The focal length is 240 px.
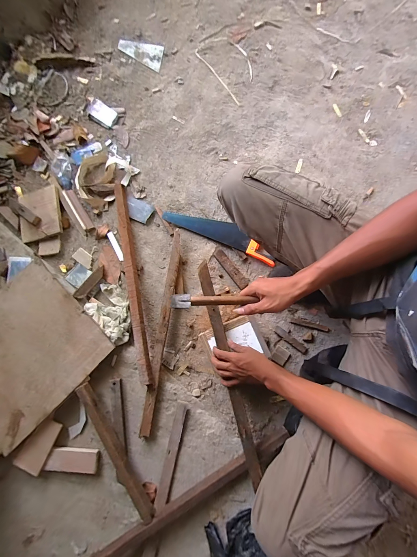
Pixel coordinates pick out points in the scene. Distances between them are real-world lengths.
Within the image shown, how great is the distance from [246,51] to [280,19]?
7.94 inches

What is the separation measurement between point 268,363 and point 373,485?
24.2 cm

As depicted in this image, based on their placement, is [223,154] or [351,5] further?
[351,5]

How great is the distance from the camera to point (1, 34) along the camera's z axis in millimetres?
860

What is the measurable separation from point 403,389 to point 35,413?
82.0cm

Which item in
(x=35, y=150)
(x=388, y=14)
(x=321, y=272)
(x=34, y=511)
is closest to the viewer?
(x=321, y=272)

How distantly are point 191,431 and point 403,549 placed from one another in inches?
23.90

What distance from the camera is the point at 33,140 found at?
83.9 centimetres

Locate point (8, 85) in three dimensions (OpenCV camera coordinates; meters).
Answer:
(-0.759, -0.732, 0.888)

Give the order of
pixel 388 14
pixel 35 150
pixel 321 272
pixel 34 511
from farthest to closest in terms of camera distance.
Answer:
pixel 388 14
pixel 35 150
pixel 34 511
pixel 321 272

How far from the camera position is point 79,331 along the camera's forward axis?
66.5 cm

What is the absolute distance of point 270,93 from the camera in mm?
894

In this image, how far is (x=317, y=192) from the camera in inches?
17.59

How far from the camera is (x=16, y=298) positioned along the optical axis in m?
0.694

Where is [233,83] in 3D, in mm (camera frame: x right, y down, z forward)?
(97, -750, 905)

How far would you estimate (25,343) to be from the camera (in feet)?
2.188

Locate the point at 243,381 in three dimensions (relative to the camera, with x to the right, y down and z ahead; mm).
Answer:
(82, 245, 564)

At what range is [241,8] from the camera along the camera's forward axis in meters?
0.956

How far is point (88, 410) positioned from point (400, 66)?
1552mm

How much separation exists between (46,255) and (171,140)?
1.939ft

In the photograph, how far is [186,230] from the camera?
0.795 m

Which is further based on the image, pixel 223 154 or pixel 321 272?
pixel 223 154

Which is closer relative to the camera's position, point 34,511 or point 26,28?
point 34,511
